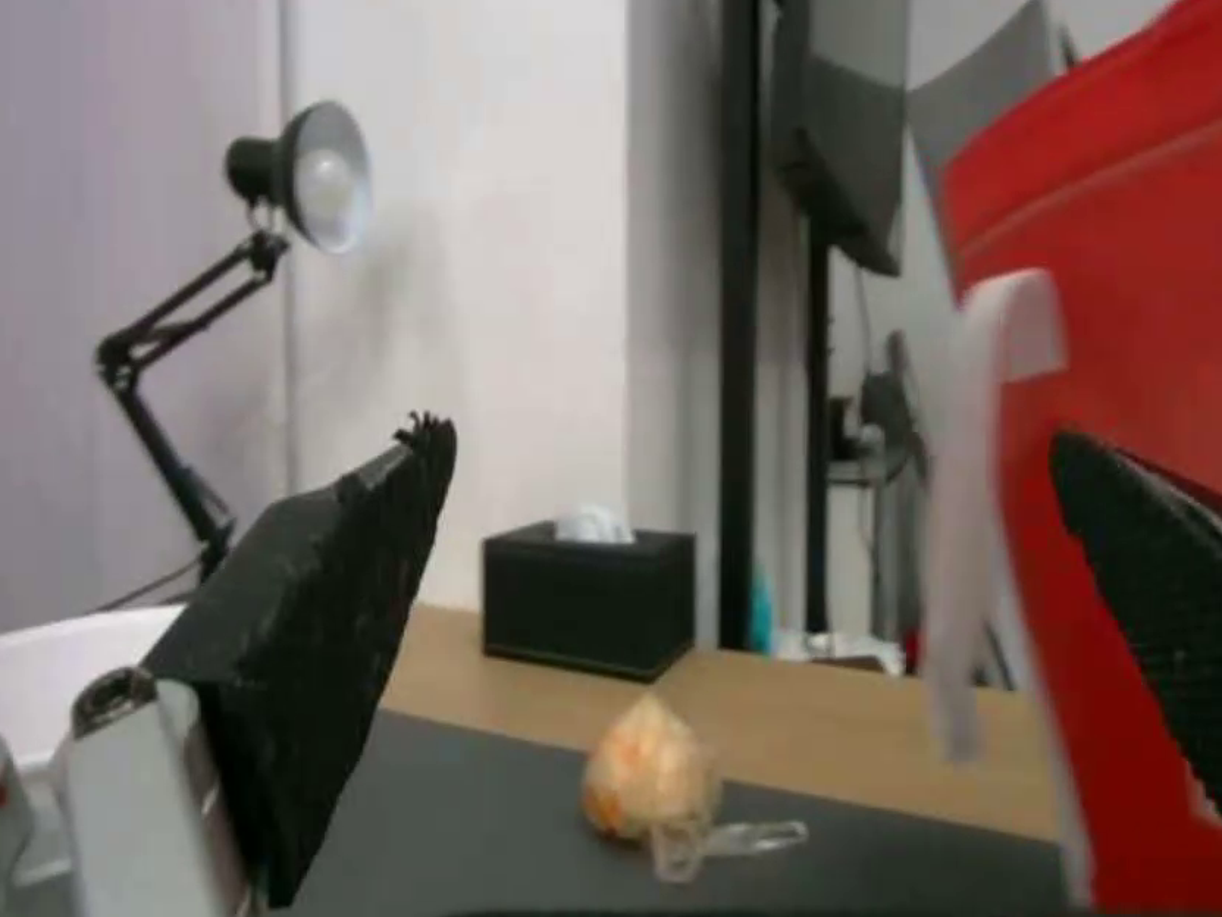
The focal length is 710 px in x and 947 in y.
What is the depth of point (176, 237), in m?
1.03
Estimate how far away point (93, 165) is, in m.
1.09
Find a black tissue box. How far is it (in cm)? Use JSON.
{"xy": [589, 607], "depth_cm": 70.4}
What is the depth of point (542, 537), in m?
0.76
